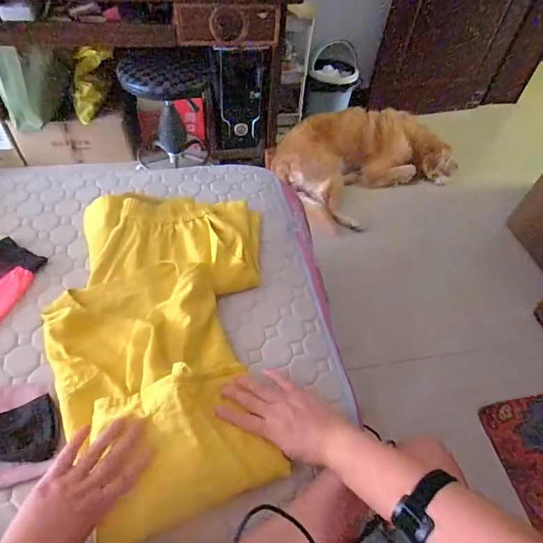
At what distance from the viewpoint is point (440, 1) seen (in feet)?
5.363

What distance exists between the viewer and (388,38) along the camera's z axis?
6.289 ft

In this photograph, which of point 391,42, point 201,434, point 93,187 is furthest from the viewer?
point 391,42

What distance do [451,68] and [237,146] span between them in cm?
106.1

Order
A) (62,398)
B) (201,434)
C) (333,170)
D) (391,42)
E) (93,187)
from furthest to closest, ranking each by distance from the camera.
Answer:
1. (391,42)
2. (333,170)
3. (93,187)
4. (62,398)
5. (201,434)

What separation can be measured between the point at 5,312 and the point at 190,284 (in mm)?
301

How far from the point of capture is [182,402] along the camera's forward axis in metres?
0.477

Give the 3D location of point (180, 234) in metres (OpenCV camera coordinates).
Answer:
(-0.165, -0.066, 0.701)

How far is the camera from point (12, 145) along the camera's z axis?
5.317ft

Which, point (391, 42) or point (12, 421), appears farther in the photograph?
point (391, 42)

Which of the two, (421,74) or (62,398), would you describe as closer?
(62,398)

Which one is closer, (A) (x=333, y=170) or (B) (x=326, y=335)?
(B) (x=326, y=335)

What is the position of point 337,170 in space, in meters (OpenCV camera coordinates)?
(0.282, -0.427, 1.643)

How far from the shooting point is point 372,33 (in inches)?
71.46

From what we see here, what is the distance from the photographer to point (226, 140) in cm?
169.3

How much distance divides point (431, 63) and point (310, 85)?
0.581 m

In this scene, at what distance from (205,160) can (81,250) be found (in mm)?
1116

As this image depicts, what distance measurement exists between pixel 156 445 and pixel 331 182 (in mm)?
1378

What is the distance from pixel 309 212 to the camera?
1.704 meters

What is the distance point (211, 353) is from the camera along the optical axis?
592 mm

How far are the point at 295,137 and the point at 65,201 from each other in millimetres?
1089

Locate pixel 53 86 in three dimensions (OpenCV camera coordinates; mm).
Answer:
(-829, -704, 1473)

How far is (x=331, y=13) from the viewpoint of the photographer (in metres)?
1.806
